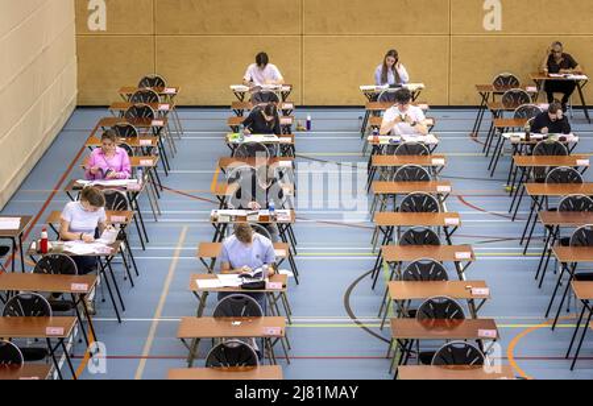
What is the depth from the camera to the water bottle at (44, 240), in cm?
1157.8
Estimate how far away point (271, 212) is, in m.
12.977
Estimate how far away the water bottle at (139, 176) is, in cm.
1506.2
